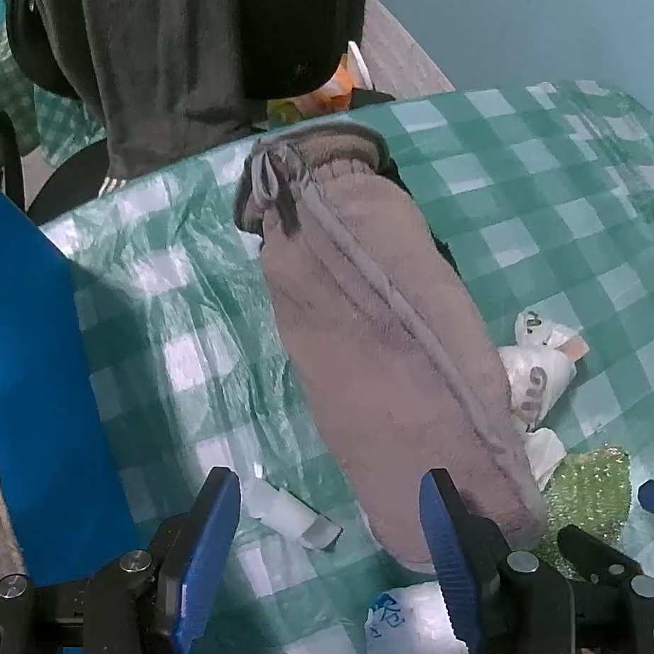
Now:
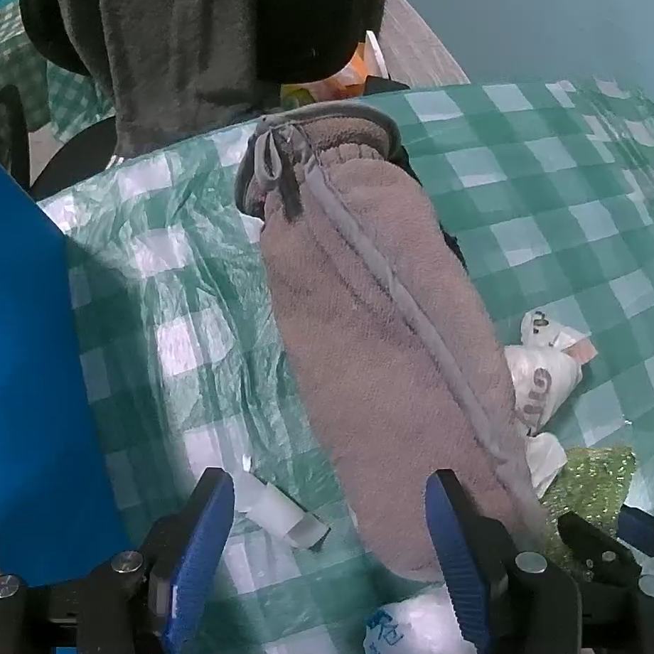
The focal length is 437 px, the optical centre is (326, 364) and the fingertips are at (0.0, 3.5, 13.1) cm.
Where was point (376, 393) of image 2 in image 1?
[379, 397]
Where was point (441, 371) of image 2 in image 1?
[440, 371]
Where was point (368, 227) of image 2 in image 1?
[364, 240]
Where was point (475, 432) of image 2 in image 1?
[475, 426]
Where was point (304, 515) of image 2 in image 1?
[317, 518]
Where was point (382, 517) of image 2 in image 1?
[392, 515]
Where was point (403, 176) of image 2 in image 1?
[394, 188]
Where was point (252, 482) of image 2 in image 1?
[265, 489]
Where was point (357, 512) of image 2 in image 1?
[368, 512]
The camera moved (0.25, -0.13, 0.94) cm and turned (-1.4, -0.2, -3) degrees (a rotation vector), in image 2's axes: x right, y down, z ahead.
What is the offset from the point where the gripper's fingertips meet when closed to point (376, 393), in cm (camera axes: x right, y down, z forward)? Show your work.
Same point in image 1: (379, 397)
Lens distortion: small
Corrected for the turn = (379, 397) rotated by (1.4, 0.2, 3) degrees = (379, 389)
Shift in y = 389 − 393 = -4 px, too small to triangulate
Depth ≈ 16.5 cm
Right of the camera = (x − centre x) × depth ÷ focal length = (376 − 326) × 16.5 ÷ 437 = 1.9 cm
Down from the camera = (y − centre y) × depth ÷ focal length = (393 − 364) × 16.5 ÷ 437 = 1.1 cm
From the fingertips = (right, down, depth) − fingertips = (1.9, 1.1, 16.5) − (0.0, 3.5, 13.1) = (1.9, -2.4, 3.4) cm
Would closing now pinch that exact spot? no
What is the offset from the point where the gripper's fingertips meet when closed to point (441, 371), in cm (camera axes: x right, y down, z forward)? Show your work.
Same point in image 1: (440, 371)
Lens distortion: small
Corrected for the turn = (440, 371) rotated by (1.4, 0.2, 3) degrees = (441, 366)
Shift in y = 366 − 371 = -5 px, too small to triangulate
Depth ≈ 13.7 cm
Right of the camera = (x − centre x) × depth ÷ focal length = (441 − 326) × 13.7 ÷ 437 = 3.6 cm
Down from the camera = (y − centre y) × depth ÷ focal length = (371 − 364) × 13.7 ÷ 437 = 0.2 cm
From the fingertips = (right, down, depth) − fingertips = (3.6, 0.2, 13.7) − (0.0, 3.5, 13.1) = (3.6, -3.3, 0.6) cm
Would closing now pinch that exact spot? no
